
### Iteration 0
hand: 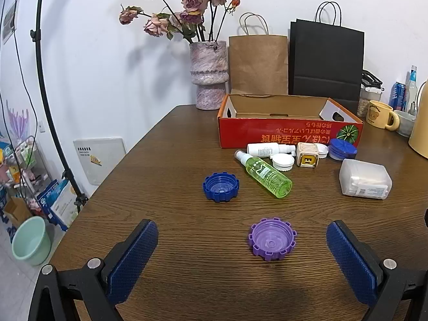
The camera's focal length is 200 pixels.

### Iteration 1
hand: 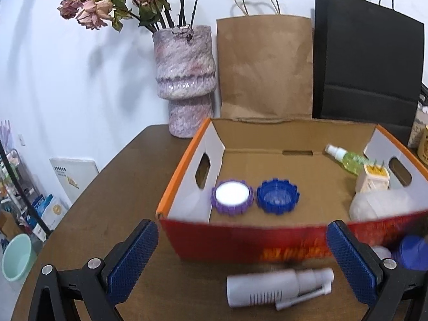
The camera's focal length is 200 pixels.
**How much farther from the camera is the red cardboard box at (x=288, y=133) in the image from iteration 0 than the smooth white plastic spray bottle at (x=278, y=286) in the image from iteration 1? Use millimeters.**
266

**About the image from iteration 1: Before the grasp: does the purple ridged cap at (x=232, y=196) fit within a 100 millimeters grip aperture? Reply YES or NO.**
YES

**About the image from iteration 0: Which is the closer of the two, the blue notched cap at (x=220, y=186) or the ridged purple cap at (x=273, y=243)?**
ridged purple cap

